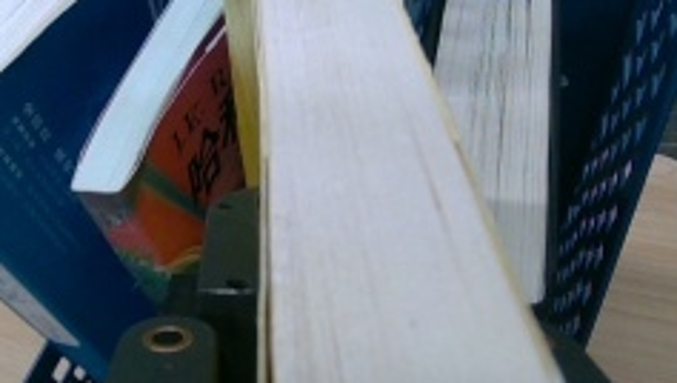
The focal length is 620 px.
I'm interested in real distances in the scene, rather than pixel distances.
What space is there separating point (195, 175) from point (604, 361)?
283 mm

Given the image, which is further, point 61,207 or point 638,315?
point 638,315

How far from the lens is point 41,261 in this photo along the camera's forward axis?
0.746ft

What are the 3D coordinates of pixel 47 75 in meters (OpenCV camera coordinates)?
(-0.107, -0.043, 0.217)

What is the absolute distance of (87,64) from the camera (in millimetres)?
234

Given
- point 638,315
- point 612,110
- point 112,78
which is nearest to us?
point 112,78

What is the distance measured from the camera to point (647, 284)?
1.322 feet

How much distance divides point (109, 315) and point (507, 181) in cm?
18.0

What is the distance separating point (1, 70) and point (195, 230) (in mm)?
86

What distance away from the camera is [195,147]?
0.663 ft

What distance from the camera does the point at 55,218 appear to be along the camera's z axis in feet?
0.76

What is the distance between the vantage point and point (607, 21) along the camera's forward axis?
0.29 m

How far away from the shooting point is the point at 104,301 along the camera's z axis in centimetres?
26.4

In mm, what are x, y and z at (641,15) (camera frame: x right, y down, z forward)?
(120, -71, 268)

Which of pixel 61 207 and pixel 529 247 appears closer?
pixel 529 247

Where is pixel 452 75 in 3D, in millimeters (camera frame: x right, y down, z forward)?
(39, -41, 227)

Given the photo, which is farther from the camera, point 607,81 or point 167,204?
point 607,81

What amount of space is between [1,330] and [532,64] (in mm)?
385

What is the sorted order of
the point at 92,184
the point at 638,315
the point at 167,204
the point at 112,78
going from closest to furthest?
the point at 92,184 → the point at 167,204 → the point at 112,78 → the point at 638,315

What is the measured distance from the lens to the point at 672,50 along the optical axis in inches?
8.12

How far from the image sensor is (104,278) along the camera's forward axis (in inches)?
10.34

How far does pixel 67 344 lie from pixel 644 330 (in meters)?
0.32

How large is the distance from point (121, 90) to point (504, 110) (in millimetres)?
125
